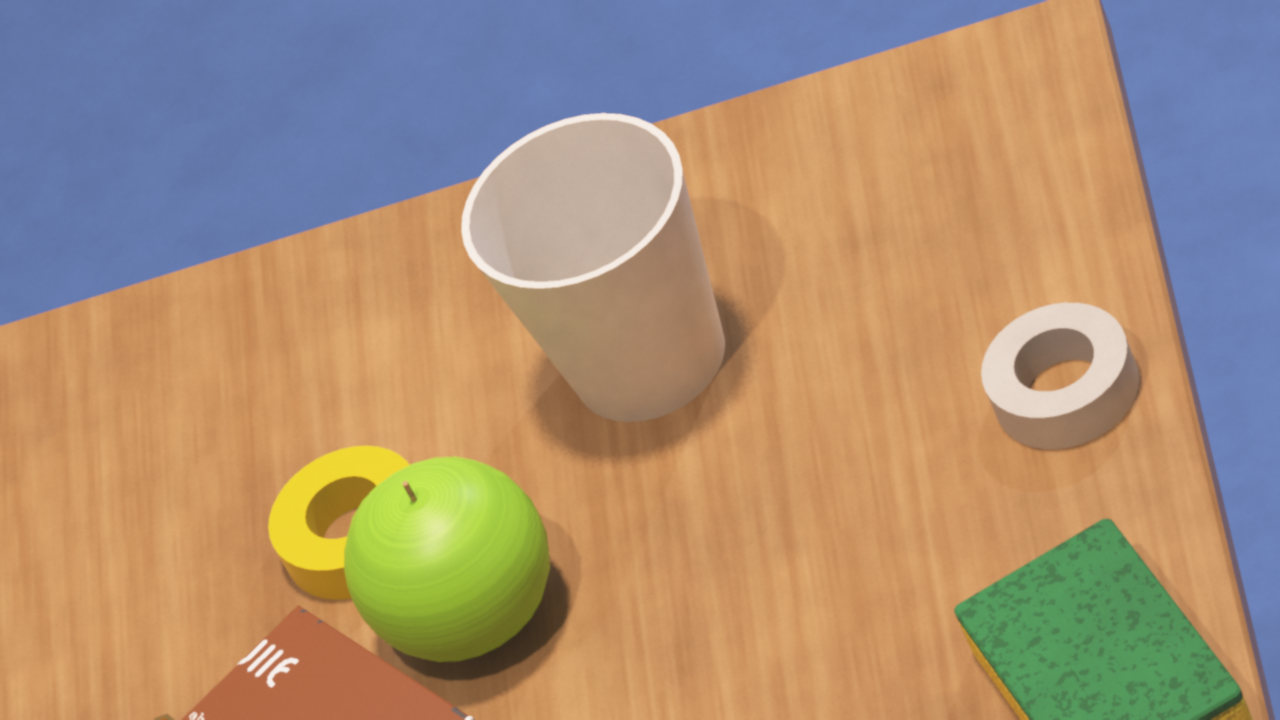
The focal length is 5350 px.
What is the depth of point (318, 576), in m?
2.108
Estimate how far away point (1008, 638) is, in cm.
195.9
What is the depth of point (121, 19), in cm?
379.9
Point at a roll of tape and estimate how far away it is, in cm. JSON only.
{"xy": [1074, 402], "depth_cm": 203.4}
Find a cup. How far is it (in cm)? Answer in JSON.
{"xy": [587, 223], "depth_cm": 213.9}
